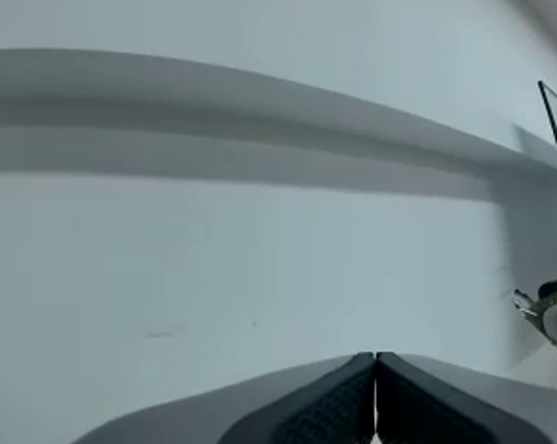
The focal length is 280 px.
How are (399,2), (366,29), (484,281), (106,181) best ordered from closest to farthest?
(106,181)
(366,29)
(399,2)
(484,281)

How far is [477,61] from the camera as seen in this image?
2.758 feet

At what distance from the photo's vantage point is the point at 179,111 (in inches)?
24.47

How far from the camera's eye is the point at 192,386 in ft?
1.721

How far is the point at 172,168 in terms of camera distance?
1.960 feet

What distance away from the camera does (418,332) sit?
0.700 m

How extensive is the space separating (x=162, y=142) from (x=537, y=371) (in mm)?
1645

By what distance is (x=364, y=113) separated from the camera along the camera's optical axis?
2.106 feet

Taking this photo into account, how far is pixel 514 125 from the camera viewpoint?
84.1 cm

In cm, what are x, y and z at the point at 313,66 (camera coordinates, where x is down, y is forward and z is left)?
(-32.8, 55.5, -5.9)

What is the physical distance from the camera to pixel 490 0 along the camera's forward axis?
112.3 centimetres

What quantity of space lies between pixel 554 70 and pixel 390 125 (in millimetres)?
2208

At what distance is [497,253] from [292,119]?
36.50 inches

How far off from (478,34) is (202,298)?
4.865 feet

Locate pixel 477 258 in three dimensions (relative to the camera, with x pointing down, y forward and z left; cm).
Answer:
(14.2, 83.6, -69.2)

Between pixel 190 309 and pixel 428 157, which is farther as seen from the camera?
pixel 428 157

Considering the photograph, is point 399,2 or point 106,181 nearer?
point 106,181

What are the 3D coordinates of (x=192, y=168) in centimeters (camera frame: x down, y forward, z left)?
(-11.0, 61.1, 18.2)

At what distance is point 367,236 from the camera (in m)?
0.711

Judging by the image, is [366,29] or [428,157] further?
[428,157]

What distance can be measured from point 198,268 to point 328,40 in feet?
1.875

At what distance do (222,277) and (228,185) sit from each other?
0.632 ft

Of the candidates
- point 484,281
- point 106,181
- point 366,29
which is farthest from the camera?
point 484,281
